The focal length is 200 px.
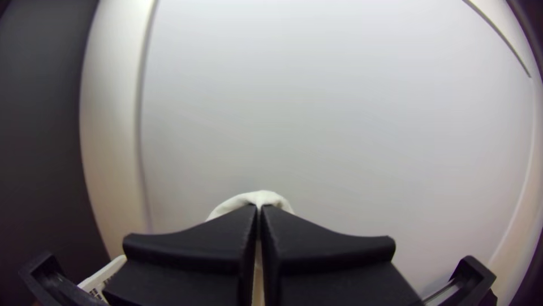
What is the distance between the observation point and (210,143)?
0.557m

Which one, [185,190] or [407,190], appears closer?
[407,190]

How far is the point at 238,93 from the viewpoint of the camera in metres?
0.500

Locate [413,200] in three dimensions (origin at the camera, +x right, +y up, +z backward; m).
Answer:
(0.467, -0.132, -0.436)

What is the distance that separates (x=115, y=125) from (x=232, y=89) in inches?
20.84

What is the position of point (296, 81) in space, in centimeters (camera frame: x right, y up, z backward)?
(9.7, 18.8, -45.5)

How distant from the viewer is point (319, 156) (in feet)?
1.594

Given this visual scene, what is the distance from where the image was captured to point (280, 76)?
462 mm

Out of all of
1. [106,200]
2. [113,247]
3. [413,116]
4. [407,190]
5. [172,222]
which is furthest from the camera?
[113,247]

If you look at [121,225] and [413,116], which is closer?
[413,116]

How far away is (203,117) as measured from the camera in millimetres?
542

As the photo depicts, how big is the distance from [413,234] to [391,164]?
0.285 metres

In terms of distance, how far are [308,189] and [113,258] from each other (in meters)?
1.393

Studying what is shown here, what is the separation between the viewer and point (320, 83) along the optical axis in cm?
44.1

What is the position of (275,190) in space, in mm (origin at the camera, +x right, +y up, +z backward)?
(50, -93, -539)

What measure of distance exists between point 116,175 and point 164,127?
38.8 cm

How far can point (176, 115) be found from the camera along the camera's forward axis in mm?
565

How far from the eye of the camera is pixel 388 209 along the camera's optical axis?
46.4 cm

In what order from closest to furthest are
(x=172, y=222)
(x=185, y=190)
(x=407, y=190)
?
(x=407, y=190) → (x=185, y=190) → (x=172, y=222)

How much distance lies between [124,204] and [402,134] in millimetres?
1087

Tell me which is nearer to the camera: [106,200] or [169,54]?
[169,54]

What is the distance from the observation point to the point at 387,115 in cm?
41.2

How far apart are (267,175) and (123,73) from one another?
66.4 centimetres
